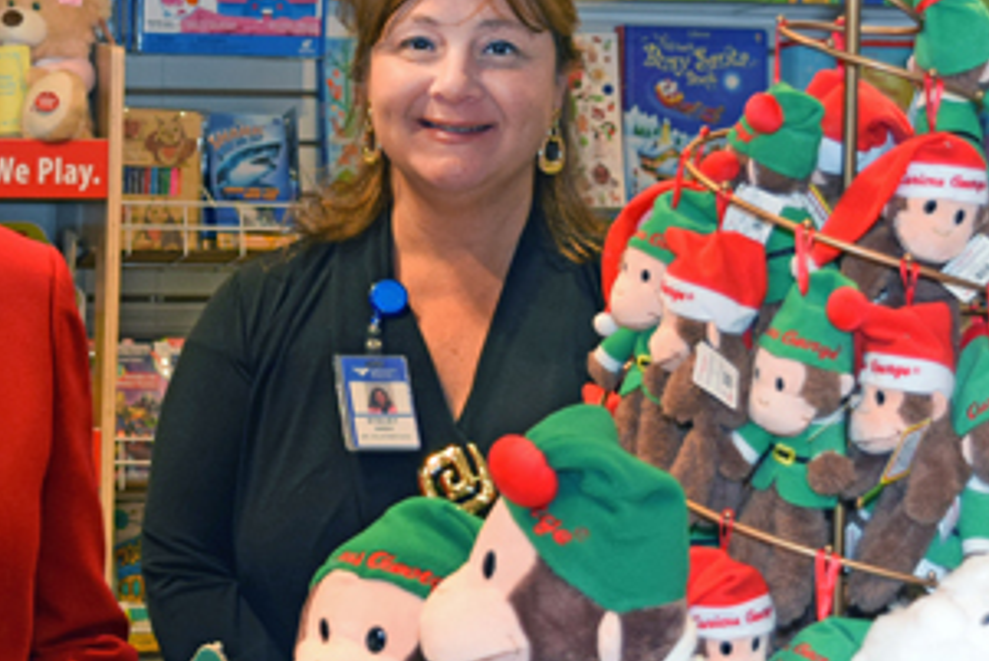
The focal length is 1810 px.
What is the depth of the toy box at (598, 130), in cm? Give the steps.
Endpoints: (595, 29), (603, 211)
Actual size ≈ 37.3 cm
Size in the image = √((603 − 595)² + (211 − 29)²) = 182 px
Depth = focal length × actual size ÷ size in the image = 1810 × 37.3 ÷ 182 = 371.0 cm
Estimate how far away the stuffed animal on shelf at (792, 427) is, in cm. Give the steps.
Endpoints: (828, 267), (779, 629)
Actual size ≈ 30.0 cm
Size in the image = √((828 − 779)² + (629 − 267)²) = 365 px
Depth = focal length × actual size ÷ size in the image = 1810 × 30.0 ÷ 365 = 148.8 cm
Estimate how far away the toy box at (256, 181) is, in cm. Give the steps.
Endpoints: (250, 113), (250, 250)
Actual size ≈ 26.1 cm
Size in the image = 250 − 113 = 137 px
Depth = focal length × actual size ÷ size in the image = 1810 × 26.1 ÷ 137 = 344.8 cm
